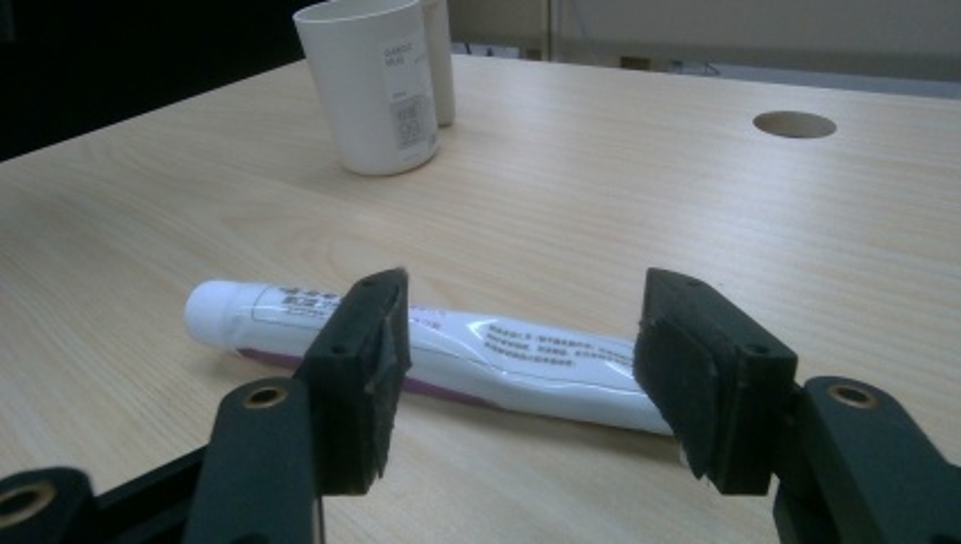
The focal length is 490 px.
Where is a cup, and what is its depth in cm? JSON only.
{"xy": [361, 35], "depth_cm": 26.9}
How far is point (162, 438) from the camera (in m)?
0.18
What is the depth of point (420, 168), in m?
0.33
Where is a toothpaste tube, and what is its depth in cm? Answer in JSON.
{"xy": [506, 363], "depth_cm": 16.2}
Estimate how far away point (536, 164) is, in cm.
32.2
